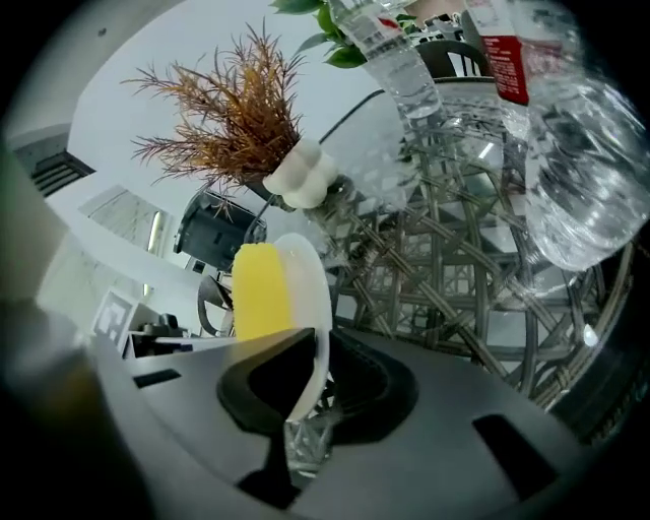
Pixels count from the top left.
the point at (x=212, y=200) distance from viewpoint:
109.6cm
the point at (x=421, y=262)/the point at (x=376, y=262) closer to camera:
the point at (x=421, y=262)
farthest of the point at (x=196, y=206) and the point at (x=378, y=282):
the point at (x=196, y=206)
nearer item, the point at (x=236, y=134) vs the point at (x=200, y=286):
the point at (x=236, y=134)
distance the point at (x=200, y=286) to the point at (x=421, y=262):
161.2cm
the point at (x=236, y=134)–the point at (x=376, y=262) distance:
19.5cm
